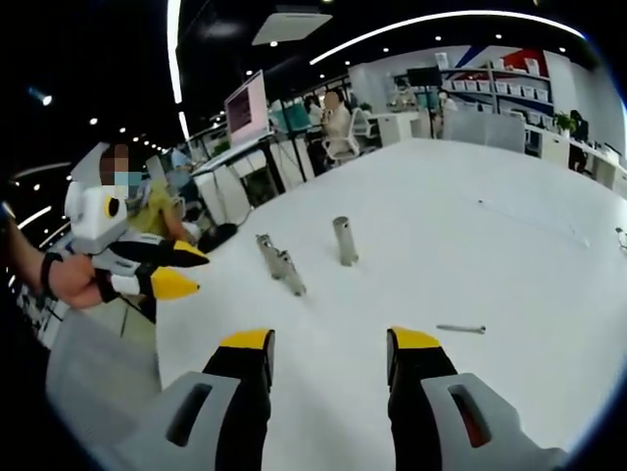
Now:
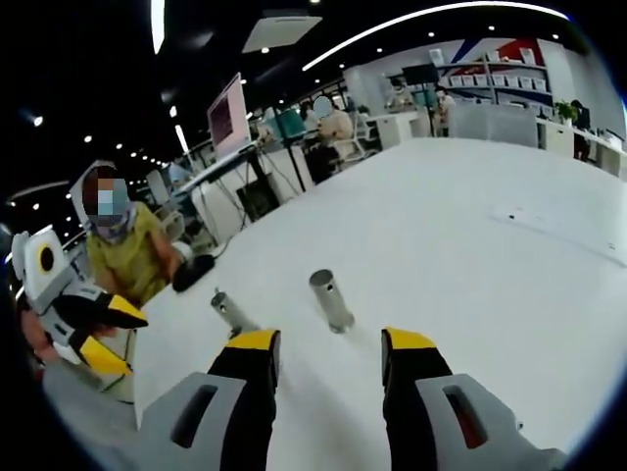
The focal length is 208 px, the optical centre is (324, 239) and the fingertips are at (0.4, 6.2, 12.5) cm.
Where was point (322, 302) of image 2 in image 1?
[339, 236]
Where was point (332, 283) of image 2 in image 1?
[347, 223]
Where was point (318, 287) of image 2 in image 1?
[337, 226]
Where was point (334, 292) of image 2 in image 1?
[348, 232]
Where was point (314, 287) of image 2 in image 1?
[335, 225]
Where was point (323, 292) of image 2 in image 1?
[341, 229]
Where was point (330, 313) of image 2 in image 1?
[343, 247]
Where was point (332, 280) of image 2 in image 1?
[347, 221]
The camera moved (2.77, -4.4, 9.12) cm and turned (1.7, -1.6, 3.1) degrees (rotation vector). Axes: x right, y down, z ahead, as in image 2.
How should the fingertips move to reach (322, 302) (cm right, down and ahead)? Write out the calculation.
In image 1: (339, 236)
Lens distortion: small
Without the rotation = (339, 236) rotated by (-1.7, 1.6, -3.1) degrees = (345, 241)
Disparity in y = 241 - 302 = -61 px
Pixels from centre = 241 - 239 = 2 px
Depth = (focal length * move down - pixels from centre * move ahead) / disparity = (208 * (-4.4) - 2 * 9.12) / (-61) = (-915.2 - 18.24) / (-61) = -933.44 / (-61) = 15.3 cm
Right of the camera = (x - centre x) * depth / focal length = (322 - 324) * 15.3 / 208 = -0.1 cm
Down from the camera = (y - centre y) * depth / focal length = (302 - 239) * 15.3 / 208 = 4.6 cm
From the fingertips = (right, down, depth) - fingertips = (-0.1, 4.6, 15.3) - (0.4, 6.2, 12.5) = (-0.5, -1.6, 2.8) cm
Would closing now pinch that exact spot? no
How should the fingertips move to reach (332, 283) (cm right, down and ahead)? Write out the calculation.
In image 1: (347, 223)
Lens distortion: small
Without the rotation = (347, 223) rotated by (-1.7, 1.6, -3.1) degrees = (352, 228)
Disparity in y = 228 - 283 = -55 px
Pixels from centre = 228 - 239 = -11 px
Depth = (focal length * move down - pixels from centre * move ahead) / disparity = (208 * (-4.4) - (-11) * 9.12) / (-55) = (-915.2 - (-100.32)) / (-55) = -814.88 / (-55) = 14.8 cm
Right of the camera = (x - centre x) * depth / focal length = (332 - 324) * 14.8 / 208 = 0.6 cm
Down from the camera = (y - centre y) * depth / focal length = (283 - 239) * 14.8 / 208 = 3.1 cm
From the fingertips = (right, down, depth) - fingertips = (0.6, 3.1, 14.8) - (0.4, 6.2, 12.5) = (0.2, -3.1, 2.3) cm
Would closing now pinch that exact spot? no
